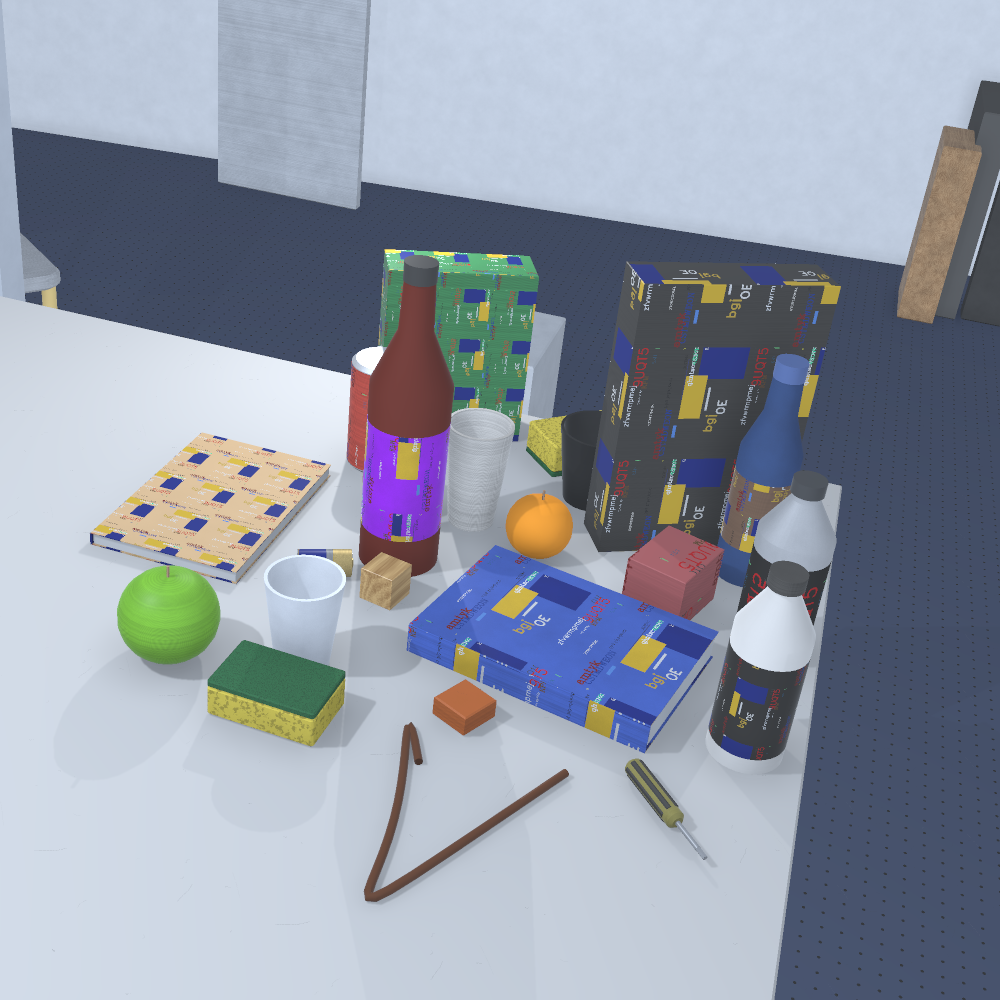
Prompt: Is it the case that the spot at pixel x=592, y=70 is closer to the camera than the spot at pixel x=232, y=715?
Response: nope

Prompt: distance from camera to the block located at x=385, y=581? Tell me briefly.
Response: I'd say 122.7 centimeters.

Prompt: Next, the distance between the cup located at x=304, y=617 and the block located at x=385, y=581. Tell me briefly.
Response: That's roughly 13.5 centimeters.

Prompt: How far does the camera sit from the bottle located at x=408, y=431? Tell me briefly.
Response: Roughly 120.5 centimeters from the viewpoint.

